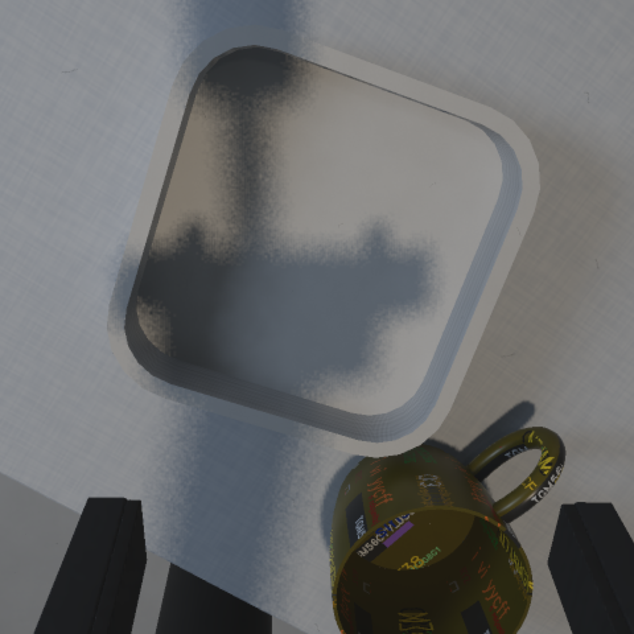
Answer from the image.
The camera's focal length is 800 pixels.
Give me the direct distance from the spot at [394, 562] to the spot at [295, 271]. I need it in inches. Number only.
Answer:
6.2
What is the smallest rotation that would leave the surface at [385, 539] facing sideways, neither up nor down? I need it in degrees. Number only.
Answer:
90
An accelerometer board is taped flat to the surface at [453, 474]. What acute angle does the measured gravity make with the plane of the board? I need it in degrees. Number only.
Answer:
4
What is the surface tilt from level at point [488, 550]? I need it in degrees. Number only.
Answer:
83
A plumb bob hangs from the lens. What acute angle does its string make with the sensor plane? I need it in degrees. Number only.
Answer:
73
